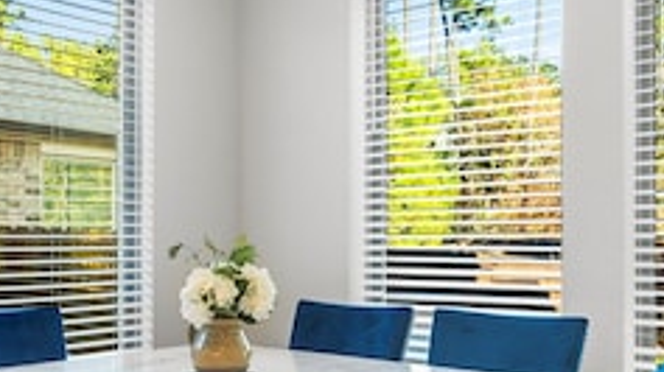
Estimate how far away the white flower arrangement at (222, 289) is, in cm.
211.9
